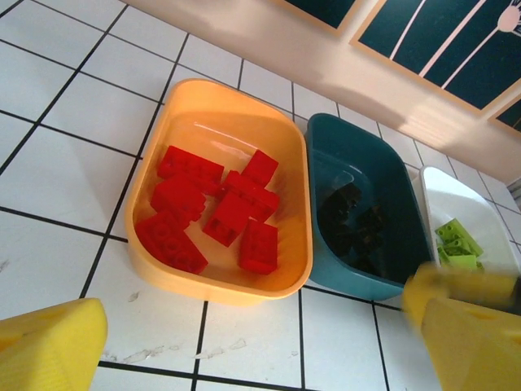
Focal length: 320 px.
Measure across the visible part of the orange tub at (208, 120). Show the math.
Real size ≈ 16.1 cm
Edges: (140, 169), (310, 226)
Apparent size = √((310 - 140)² + (226 - 169)²) = 179 px
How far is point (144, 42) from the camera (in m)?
0.468
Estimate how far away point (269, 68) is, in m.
0.589
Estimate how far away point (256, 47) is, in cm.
56.0
